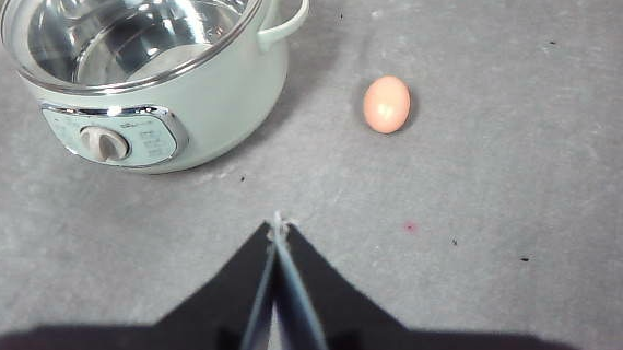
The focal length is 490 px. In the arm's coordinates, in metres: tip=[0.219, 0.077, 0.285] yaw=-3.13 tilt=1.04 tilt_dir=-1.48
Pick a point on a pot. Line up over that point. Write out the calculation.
Pot: pixel (147, 41)
Going straight down, the gripper lands: below the picture
Offset right in the picture ≈ -0.175 m
Offset up in the picture ≈ 0.350 m
Picture right, in the arm's axes = (cos(yaw), sin(yaw)) = (cos(-3.13), sin(-3.13)) = (-1.000, -0.012)
Picture up, in the arm's axes = (-sin(yaw), cos(yaw)) = (0.012, -1.000)
Move = offset right × picture right + offset up × picture up = -0.175 × (-1.000, -0.012) + 0.350 × (0.012, -1.000) = (0.179, -0.348) m
Goal = tip + move = (0.219, 0.077) + (0.179, -0.348) = (0.398, -0.271) m
Length of the move = √(0.179² + (-0.348)²) = 0.391 m
Lined up already (within 0.02 m)? 0.391 ≥ 0.02, so no
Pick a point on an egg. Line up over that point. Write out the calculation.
Egg: pixel (387, 104)
Going straight down, the gripper lands: below the picture
Offset right in the picture ≈ 0.070 m
Offset up in the picture ≈ 0.240 m
Picture right, in the arm's axes = (cos(yaw), sin(yaw)) = (cos(-3.13), sin(-3.13)) = (-1.000, -0.012)
Picture up, in the arm's axes = (-sin(yaw), cos(yaw)) = (0.012, -1.000)
Move = offset right × picture right + offset up × picture up = 0.070 × (-1.000, -0.012) + 0.240 × (0.012, -1.000) = (-0.067, -0.241) m
Goal = tip + move = (0.219, 0.077) + (-0.067, -0.241) = (0.152, -0.164) m
Length of the move = √((-0.067)² + (-0.241)²) = 0.250 m
Lined up already (within 0.02 m)? 0.250 ≥ 0.02, so no
